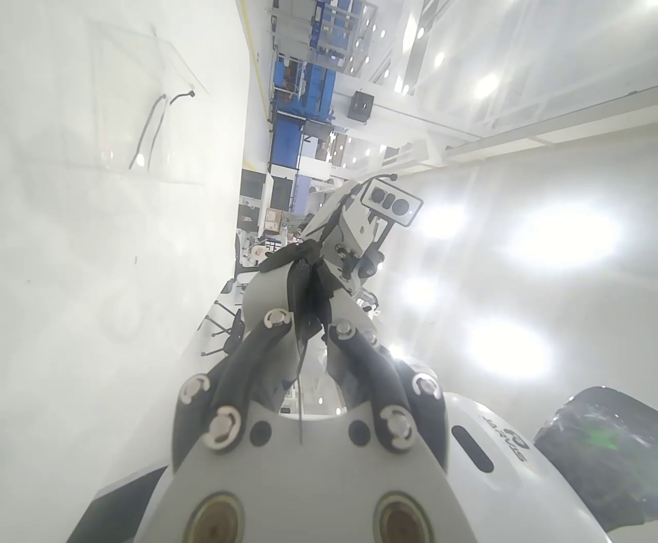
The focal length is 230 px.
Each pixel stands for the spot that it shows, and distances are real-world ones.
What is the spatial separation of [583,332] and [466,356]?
151.6 cm

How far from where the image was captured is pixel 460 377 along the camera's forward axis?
13.187 ft

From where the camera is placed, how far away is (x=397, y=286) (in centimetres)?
557.0

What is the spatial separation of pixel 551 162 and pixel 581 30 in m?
1.554

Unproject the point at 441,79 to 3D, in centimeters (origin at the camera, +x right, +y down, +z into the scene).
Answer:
(251.9, -382.4, 461.2)

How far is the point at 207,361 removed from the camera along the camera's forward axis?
10.667 ft

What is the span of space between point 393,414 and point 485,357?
189.25 inches

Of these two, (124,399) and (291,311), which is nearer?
(291,311)

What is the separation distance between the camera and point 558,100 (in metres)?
3.227

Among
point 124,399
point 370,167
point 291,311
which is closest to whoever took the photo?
point 291,311

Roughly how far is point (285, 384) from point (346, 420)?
0.036 m

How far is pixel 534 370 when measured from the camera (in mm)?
3220

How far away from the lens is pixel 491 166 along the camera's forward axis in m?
4.150

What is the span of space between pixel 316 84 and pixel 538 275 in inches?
203.62

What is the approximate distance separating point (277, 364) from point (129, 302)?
0.738 feet

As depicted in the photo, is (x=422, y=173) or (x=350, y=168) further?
(x=350, y=168)

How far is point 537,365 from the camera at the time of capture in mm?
3202

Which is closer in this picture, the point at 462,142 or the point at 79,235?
the point at 79,235

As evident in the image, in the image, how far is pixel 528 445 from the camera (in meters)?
0.372

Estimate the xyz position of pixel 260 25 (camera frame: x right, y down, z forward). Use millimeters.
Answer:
(-836, -3634, 3414)

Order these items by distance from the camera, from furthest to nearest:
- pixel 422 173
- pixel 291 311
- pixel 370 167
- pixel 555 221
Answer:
pixel 370 167, pixel 422 173, pixel 555 221, pixel 291 311

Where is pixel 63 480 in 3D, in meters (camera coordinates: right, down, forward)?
(-0.195, 0.162, 0.176)

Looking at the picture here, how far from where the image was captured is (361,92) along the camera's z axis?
15.186ft
